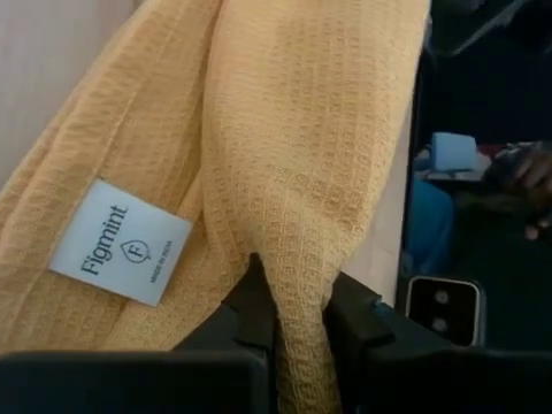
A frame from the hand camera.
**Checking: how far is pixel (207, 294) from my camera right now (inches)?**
Somewhere near 4.1 inches.

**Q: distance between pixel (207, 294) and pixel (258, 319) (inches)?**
Looks like 1.6 inches.

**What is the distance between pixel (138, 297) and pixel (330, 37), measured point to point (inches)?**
Best guess: 3.7 inches.

